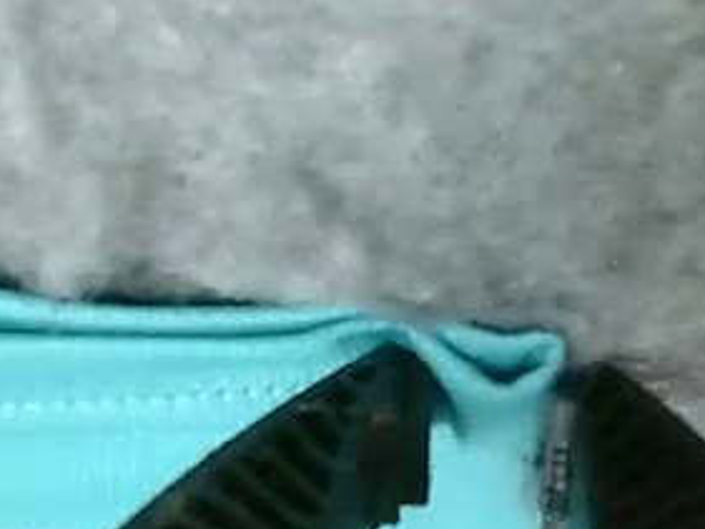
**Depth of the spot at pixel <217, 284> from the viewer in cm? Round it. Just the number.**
14

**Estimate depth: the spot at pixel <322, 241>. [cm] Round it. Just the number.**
13

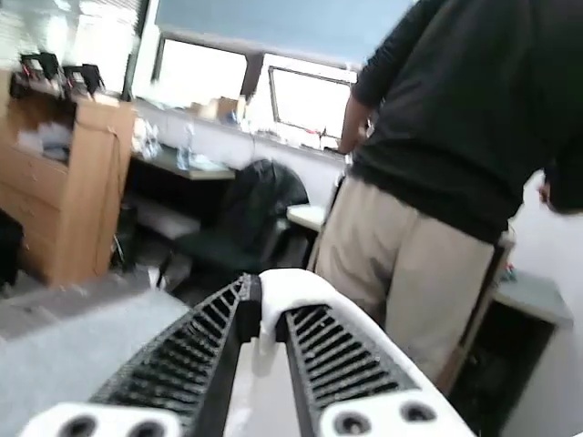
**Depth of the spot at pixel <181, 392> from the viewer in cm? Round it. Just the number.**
8

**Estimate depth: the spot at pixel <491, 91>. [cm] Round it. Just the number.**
63

